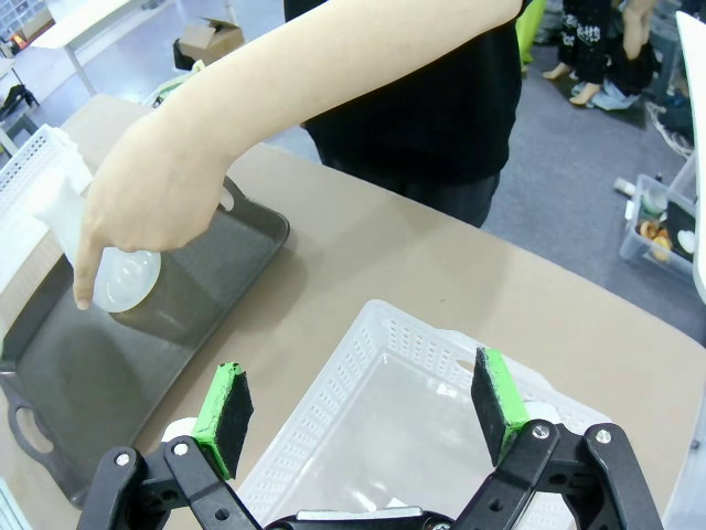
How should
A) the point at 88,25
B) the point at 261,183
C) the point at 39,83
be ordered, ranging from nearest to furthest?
the point at 261,183 < the point at 88,25 < the point at 39,83

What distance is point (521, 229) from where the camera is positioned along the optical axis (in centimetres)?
142.5

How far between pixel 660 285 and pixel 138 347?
1.636 m

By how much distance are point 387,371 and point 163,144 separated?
0.854 feet

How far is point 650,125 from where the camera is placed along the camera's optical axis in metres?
1.619

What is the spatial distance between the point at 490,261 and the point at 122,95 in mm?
2910

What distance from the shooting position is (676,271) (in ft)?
3.908

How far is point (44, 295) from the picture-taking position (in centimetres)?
42.8

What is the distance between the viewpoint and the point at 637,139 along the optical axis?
157.9 cm

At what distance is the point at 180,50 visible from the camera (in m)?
1.907

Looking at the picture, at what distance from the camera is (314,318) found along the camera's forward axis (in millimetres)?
390

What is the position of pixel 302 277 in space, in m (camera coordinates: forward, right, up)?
(0.414, -0.054, -0.003)

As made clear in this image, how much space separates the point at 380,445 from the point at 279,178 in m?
0.336

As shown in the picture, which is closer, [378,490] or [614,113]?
[378,490]

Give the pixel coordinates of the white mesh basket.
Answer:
[363, 363]

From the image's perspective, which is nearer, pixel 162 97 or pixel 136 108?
pixel 136 108

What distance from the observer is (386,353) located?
362 mm

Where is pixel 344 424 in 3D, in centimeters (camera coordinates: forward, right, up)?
(33.4, -0.9, -13.1)
